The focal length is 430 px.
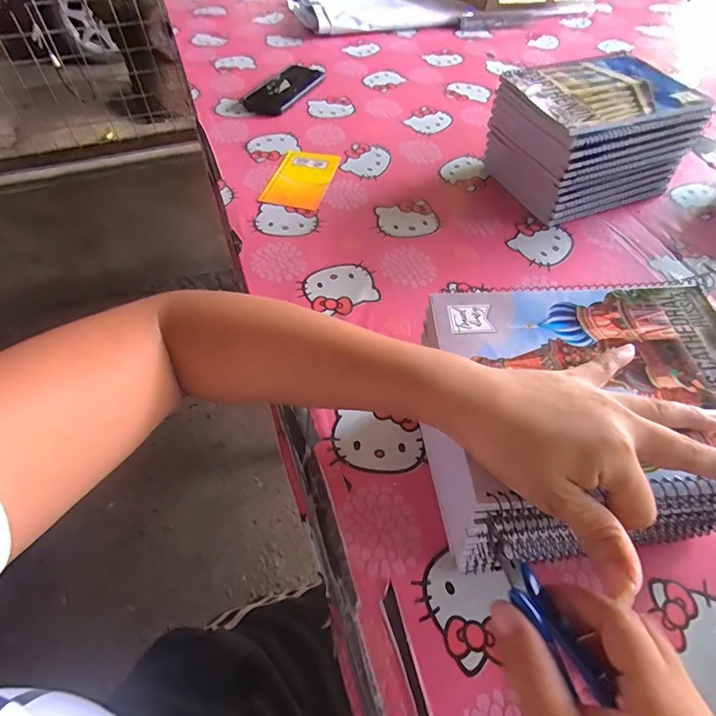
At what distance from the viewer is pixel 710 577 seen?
0.312 meters

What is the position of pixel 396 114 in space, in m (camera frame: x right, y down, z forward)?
(0.065, -0.408, 0.726)

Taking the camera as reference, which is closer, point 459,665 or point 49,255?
point 459,665

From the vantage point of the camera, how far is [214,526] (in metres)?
1.187

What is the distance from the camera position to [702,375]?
27.5 centimetres

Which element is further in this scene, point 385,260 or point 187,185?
point 187,185

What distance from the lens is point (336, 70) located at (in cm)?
83.2

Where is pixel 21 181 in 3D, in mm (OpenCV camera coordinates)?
(-995, -522, 1284)

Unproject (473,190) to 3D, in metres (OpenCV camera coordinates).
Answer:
(0.158, -0.229, 0.596)

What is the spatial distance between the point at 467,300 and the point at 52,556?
49.95 inches

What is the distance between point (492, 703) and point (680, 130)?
0.605 metres

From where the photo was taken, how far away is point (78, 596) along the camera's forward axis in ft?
3.483

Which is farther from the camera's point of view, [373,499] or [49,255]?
[49,255]

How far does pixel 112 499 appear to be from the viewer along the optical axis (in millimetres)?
1176

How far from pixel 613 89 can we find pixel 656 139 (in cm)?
8.0

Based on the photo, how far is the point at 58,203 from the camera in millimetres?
1339

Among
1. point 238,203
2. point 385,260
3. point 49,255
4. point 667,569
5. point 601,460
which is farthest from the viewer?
point 49,255

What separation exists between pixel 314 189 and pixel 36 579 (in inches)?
45.19

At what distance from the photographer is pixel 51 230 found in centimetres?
138.8

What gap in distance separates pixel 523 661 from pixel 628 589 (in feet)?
0.192

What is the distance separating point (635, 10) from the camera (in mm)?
1034

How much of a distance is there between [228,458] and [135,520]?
282 millimetres

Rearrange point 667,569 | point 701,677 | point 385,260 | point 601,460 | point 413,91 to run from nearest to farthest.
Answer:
point 601,460
point 701,677
point 667,569
point 385,260
point 413,91
